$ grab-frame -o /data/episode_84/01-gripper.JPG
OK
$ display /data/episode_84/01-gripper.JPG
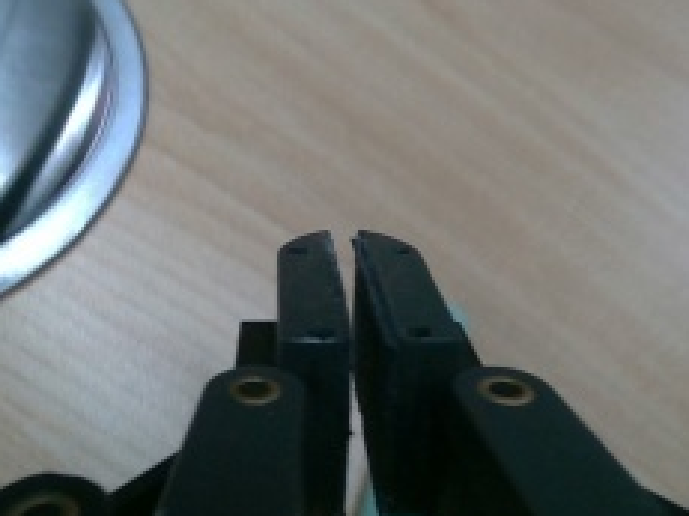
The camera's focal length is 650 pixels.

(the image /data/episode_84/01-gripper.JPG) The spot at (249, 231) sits 16.5 centimeters from the camera.
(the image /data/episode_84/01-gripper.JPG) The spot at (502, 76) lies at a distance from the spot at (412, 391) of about 16.2 centimeters.
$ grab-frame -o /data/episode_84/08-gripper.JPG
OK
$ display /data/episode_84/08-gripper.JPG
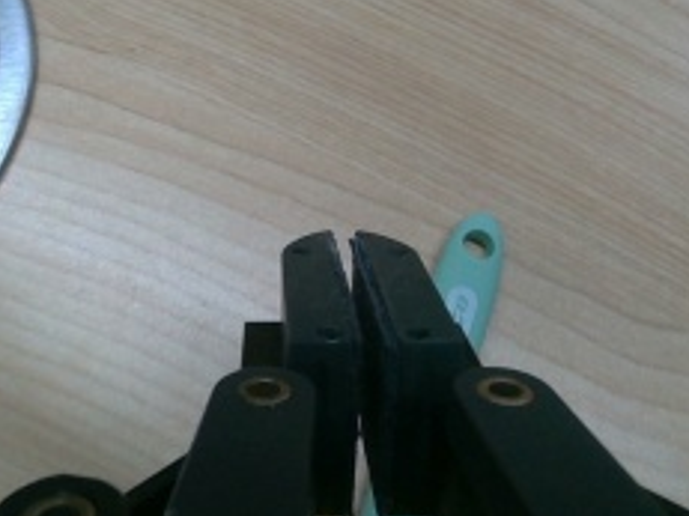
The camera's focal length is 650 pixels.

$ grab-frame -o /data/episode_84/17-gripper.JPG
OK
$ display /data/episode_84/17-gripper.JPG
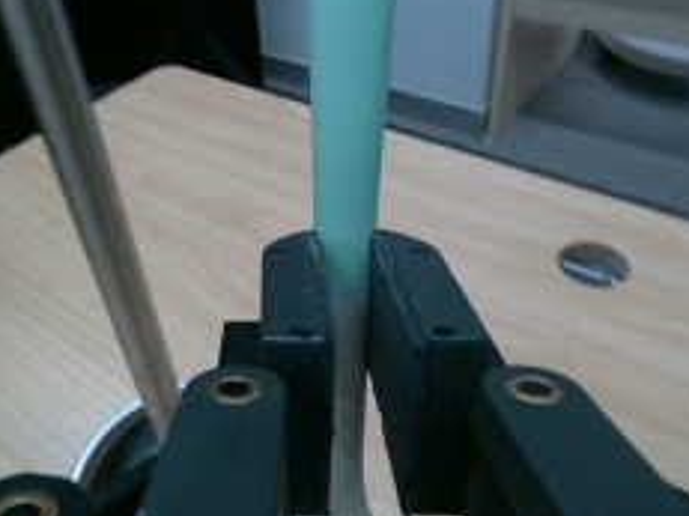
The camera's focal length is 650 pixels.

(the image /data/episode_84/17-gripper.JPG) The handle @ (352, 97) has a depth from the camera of 8.4 centimeters.
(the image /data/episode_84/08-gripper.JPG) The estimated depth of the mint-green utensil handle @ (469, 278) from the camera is 15.9 centimeters.
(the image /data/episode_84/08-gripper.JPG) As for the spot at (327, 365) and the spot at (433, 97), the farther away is the spot at (433, 97).
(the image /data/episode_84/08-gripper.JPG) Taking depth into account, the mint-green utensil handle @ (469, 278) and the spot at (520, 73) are 6.4 centimeters apart.
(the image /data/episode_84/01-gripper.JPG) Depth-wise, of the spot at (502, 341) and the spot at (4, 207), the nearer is the spot at (4, 207).
